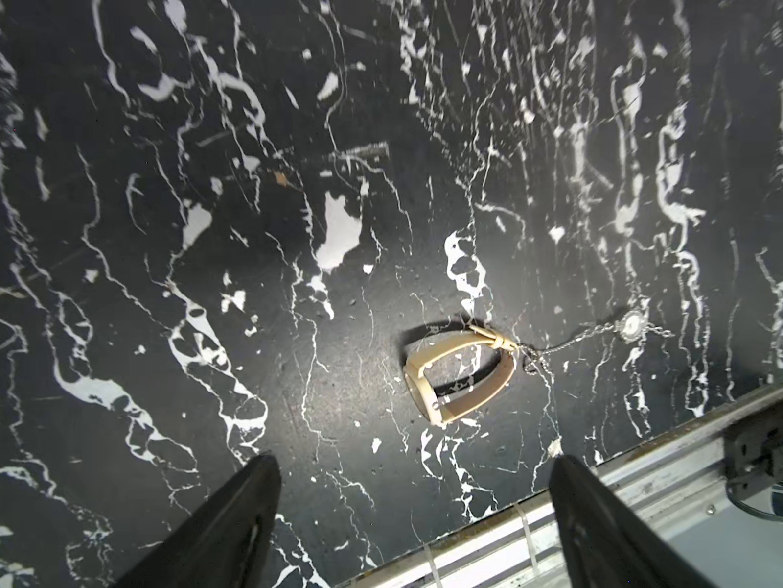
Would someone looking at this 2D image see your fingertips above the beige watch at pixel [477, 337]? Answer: no
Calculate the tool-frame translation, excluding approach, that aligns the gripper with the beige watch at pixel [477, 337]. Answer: right by 4.0 cm, down by 3.7 cm
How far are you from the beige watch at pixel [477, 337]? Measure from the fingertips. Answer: roughly 12.8 cm
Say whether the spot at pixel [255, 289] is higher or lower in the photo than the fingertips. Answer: higher
